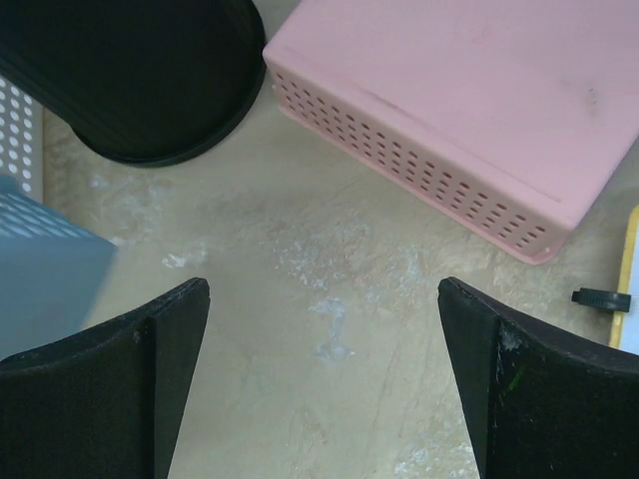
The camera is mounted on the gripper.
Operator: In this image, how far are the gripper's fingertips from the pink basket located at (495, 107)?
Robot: About 203 mm straight-line.
